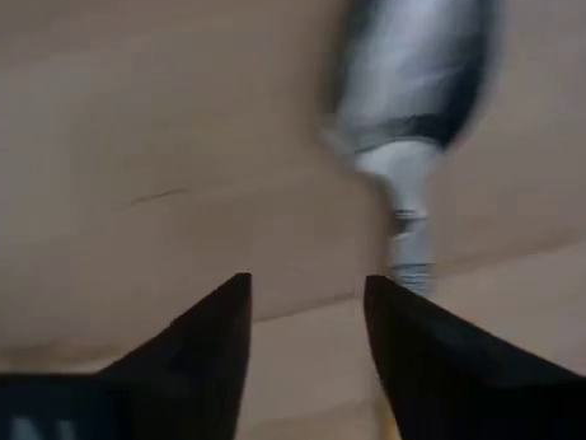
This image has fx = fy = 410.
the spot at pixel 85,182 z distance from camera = 0.12 metres
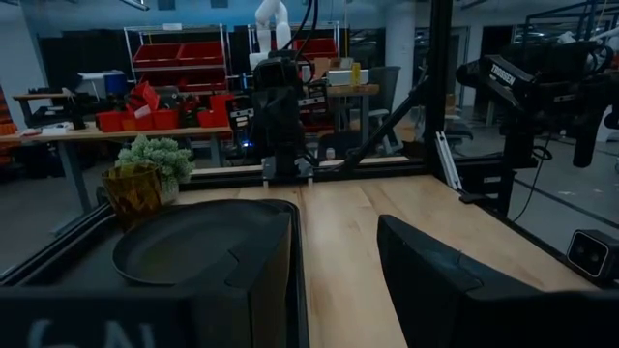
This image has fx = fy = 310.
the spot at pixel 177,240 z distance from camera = 0.52 metres
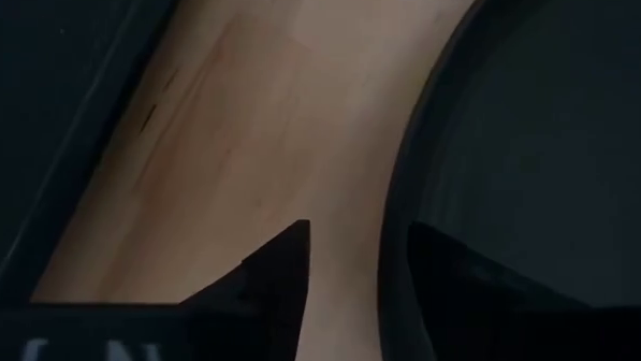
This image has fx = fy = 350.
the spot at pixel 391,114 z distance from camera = 0.13 metres
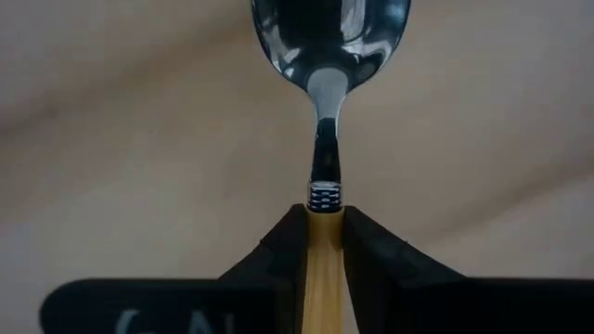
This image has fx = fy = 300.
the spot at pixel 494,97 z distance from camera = 0.15 metres
